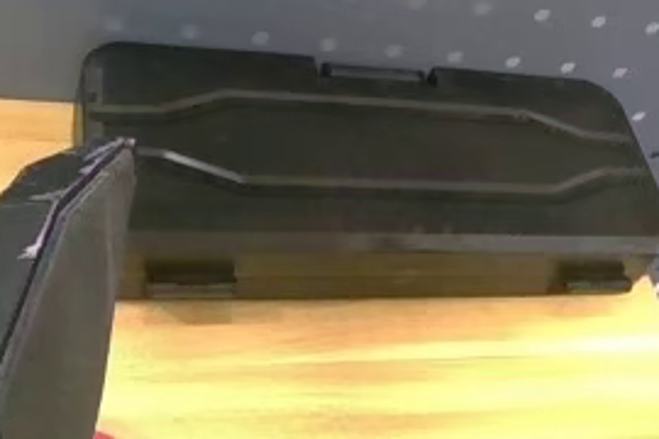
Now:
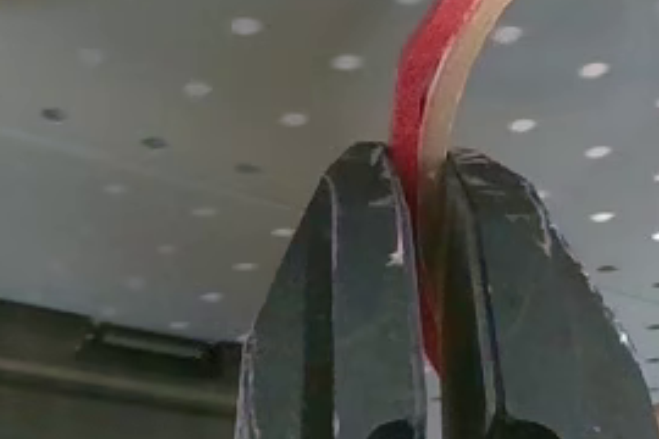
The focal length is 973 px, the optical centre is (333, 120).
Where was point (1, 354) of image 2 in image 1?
[248, 87]
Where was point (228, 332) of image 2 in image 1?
[438, 54]
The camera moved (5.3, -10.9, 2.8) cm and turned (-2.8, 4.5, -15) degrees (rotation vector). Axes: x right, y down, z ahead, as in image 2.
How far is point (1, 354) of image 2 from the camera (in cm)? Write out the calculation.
Same point in image 1: (248, 87)
Lens distortion: small
With the camera's turn undone = (248, 87) rotated by (2.8, -4.5, 15) degrees = (189, 8)
Parallax in y = 8 − 354 = -346 px
Pixels from centre = 8 − 120 = -112 px
Depth = (focal length × move down − pixels from centre × move ahead) ÷ parallax = (973 × (-10.9) − (-112) × 2.8) ÷ (-346) = (-10605.7 − (-313.6)) ÷ (-346) = -10292.1 ÷ (-346) = 29.7 cm
